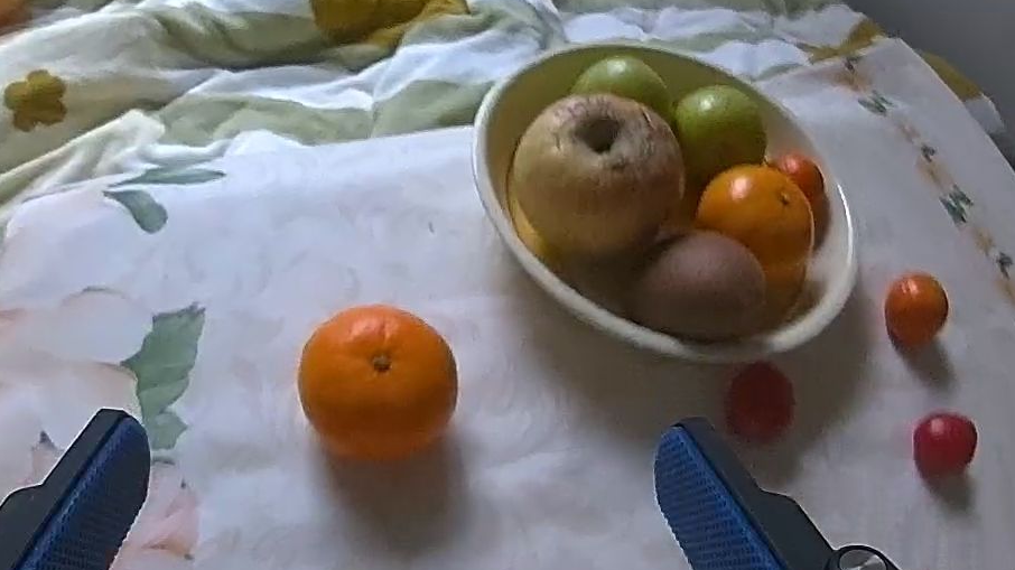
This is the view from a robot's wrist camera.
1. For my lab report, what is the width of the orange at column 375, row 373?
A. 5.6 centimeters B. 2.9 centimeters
A
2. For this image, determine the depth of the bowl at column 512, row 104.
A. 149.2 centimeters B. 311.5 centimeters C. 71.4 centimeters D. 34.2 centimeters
D
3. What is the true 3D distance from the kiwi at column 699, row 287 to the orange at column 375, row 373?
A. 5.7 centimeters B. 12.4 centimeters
B
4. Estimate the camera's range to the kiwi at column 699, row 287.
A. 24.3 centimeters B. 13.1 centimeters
A
